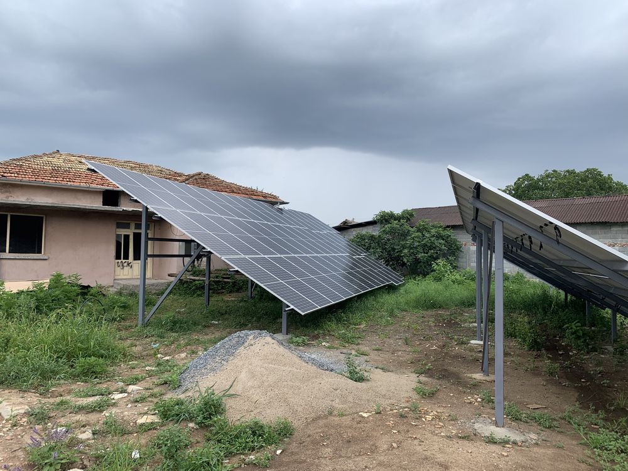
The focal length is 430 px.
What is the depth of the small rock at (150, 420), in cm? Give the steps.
Edge pixels: (136, 421), (160, 419)
Actual size ~ 26.4 cm
Size in pixels = sqrt((160 - 136)**2 + (421 - 419)**2) = 24 px
Depth = focal length * actual size / size in pixels = 430 * 26.4 / 24 = 473.0 cm
